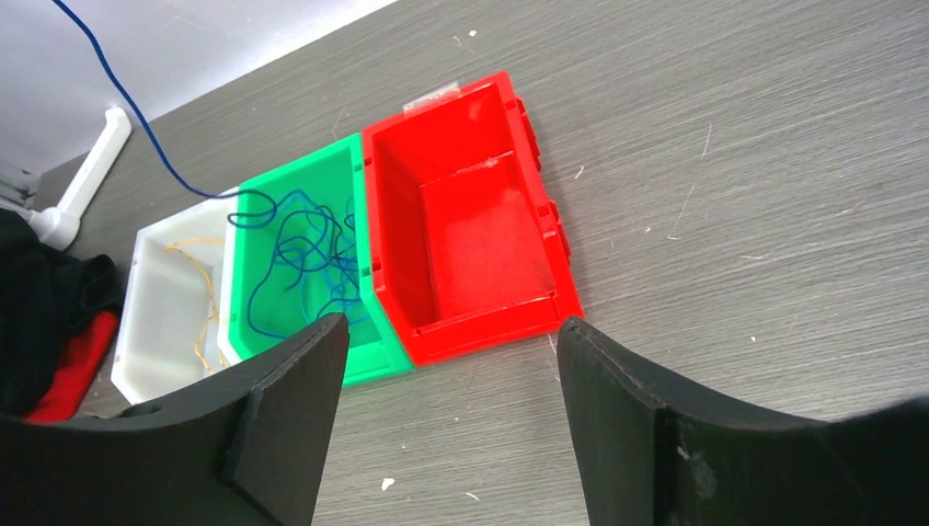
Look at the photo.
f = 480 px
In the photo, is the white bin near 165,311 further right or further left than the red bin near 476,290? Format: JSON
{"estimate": "left"}
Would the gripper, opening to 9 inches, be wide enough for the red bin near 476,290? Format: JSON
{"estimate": true}
